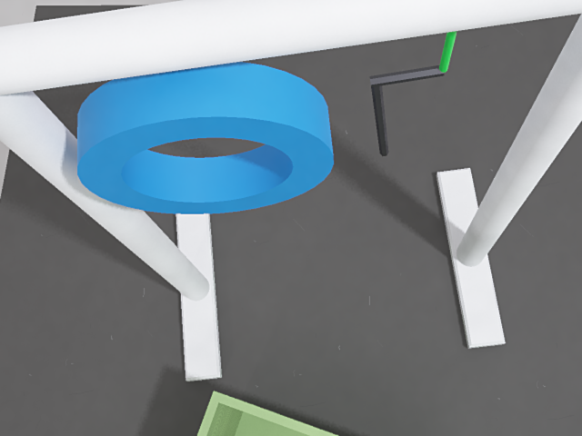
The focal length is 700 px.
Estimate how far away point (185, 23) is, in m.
0.24
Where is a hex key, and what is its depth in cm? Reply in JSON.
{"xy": [379, 100], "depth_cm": 31.3}
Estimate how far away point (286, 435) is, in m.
0.59
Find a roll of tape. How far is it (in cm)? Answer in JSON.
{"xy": [204, 113], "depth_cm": 26.1}
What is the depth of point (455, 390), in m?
0.59
